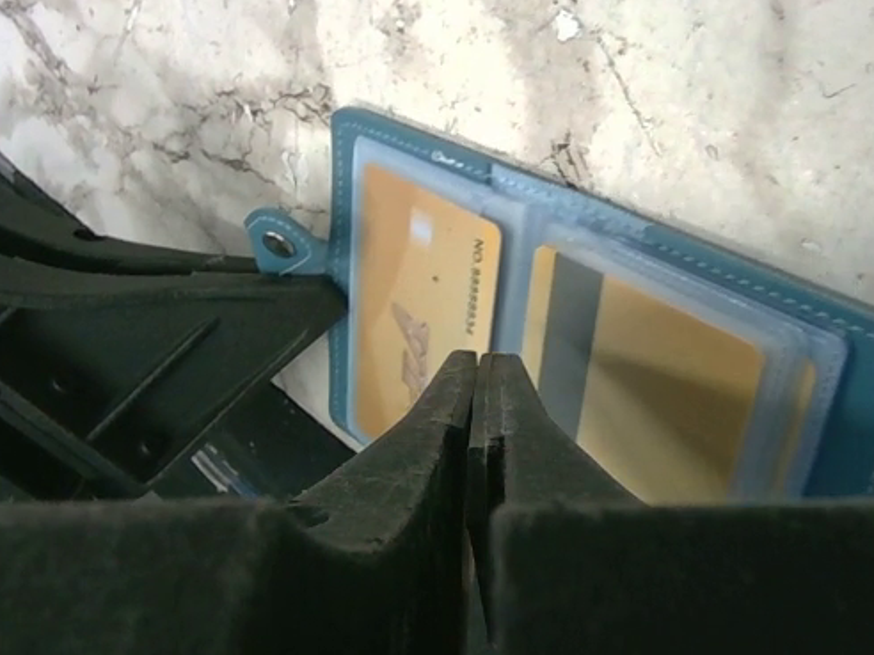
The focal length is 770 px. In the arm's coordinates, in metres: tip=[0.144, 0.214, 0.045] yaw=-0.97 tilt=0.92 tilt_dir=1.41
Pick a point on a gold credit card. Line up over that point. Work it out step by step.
Gold credit card: at (647, 377)
Spot straight below the gripper: (582, 325)
Gap right in the image ≈ 0.017 m
Gap up in the image ≈ -0.007 m
Image right, in the arm's axes = (cos(yaw), sin(yaw)) = (cos(-0.97), sin(-0.97)) = (0.565, -0.825)
Image up, in the arm's axes = (-sin(yaw), cos(yaw)) = (0.825, 0.565)
Move = gap right × image right + gap up × image up = 0.017 × (0.565, -0.825) + (-0.007) × (0.825, 0.565) = (0.004, -0.018) m
Target = tip + move = (0.144, 0.214) + (0.004, -0.018) = (0.148, 0.196) m
Distance to move = √(0.004² + (-0.018)²) = 0.018 m
Lined up before moving (within 0.02 m)? 0.018 < 0.02, so yes
